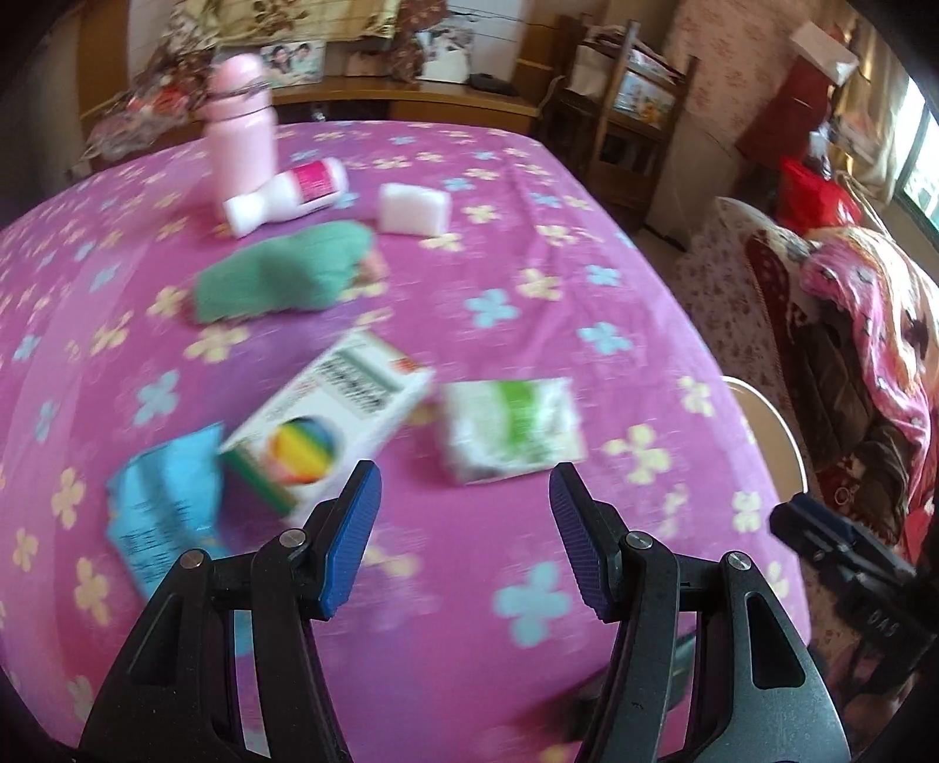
Camera-to-box range? Use centimeters.
Answer:
Approximately 15.8 centimeters
Is the bed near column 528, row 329 or the wrapper the nearer one?
Answer:
The wrapper
Find the true width of the wrapper. Use centimeters.
Answer:
Approximately 5.3 centimeters
Distance of the box near column 328, row 428 relative to the wrapper near column 513, row 428? Use centimeters.
Answer:
Approximately 9.3 centimeters
